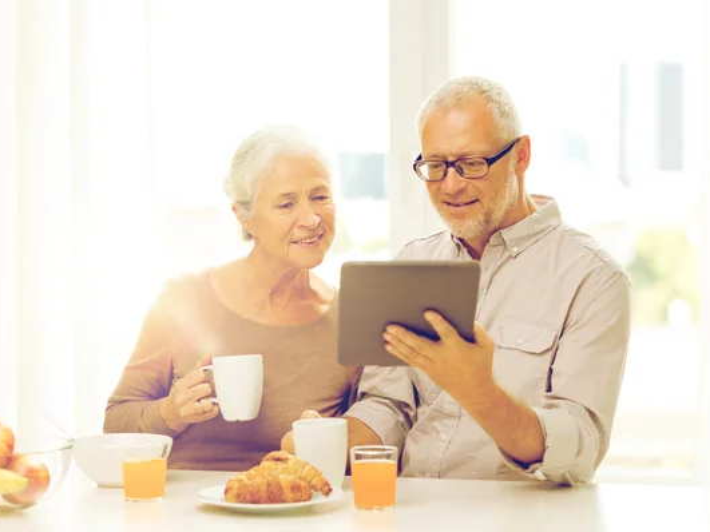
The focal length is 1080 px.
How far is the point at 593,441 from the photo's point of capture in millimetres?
2010

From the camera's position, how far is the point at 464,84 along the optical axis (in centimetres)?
234

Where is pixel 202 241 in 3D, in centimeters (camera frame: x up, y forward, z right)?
(7, 320, -45)

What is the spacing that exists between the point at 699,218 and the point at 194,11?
5.19 ft

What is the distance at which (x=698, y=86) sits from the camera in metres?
2.80

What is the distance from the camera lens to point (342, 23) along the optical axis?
3195 mm

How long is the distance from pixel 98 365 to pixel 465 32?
56.3 inches

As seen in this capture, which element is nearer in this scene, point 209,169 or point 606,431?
point 606,431

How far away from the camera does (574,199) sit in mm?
2966

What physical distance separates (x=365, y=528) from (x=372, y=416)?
78 centimetres

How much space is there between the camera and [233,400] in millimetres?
2011

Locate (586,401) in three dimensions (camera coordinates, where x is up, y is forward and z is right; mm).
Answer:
(-263, 2102, 449)

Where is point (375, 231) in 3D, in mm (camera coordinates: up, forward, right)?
(100, 3166, 59)

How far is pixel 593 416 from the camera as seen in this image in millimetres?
2103

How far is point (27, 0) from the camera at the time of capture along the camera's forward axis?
10.5 ft

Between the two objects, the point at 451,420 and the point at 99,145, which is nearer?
the point at 451,420

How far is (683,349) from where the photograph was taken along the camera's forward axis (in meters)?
2.89

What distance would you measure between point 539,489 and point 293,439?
0.44m

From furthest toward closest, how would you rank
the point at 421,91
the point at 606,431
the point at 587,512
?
the point at 421,91, the point at 606,431, the point at 587,512

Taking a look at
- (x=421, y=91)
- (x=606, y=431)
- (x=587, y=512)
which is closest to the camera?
(x=587, y=512)

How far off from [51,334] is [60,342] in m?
0.04

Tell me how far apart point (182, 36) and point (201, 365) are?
51.5 inches
